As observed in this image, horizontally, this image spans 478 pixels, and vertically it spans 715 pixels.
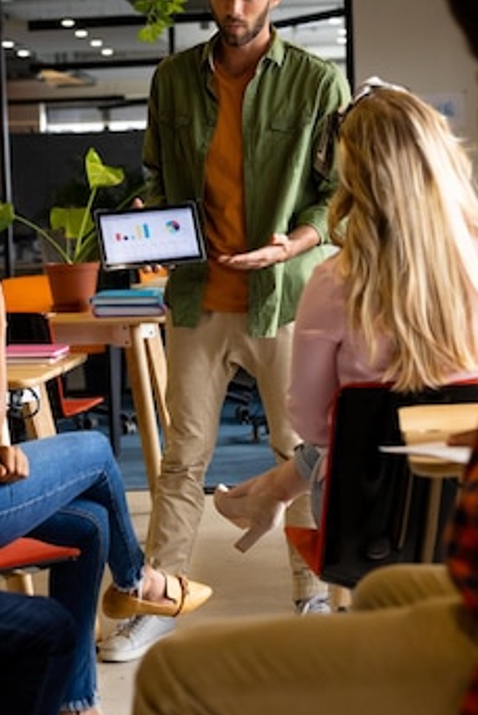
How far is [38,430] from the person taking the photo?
14.6ft

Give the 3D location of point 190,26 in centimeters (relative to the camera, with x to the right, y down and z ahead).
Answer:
(-36, -250, 1111)

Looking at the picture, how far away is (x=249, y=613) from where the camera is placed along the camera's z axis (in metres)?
4.19

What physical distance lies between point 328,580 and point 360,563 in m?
0.08

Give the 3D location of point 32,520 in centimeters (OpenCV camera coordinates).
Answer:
(-41, 32, 291)

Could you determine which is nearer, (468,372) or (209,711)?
(209,711)

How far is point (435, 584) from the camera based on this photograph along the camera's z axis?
5.48ft

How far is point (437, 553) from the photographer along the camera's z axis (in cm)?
246

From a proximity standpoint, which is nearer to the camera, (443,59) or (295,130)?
(295,130)

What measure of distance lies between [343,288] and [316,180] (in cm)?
153

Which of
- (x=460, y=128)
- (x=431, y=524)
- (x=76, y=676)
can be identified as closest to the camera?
(x=431, y=524)

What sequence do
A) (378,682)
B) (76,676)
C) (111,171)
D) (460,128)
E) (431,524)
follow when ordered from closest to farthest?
(378,682)
(431,524)
(76,676)
(111,171)
(460,128)

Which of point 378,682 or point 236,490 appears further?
point 236,490

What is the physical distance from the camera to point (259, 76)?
3.98 meters

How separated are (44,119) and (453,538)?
10114 mm

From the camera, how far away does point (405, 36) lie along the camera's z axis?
10088 millimetres

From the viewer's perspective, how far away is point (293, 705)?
55.2 inches

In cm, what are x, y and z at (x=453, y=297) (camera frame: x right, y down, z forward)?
(36, -10, 250)

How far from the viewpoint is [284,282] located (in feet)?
13.0

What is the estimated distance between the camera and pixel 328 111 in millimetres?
3982

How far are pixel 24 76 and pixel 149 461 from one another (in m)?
6.73

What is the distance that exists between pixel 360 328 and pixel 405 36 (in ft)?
26.0

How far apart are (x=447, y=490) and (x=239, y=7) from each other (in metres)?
1.86
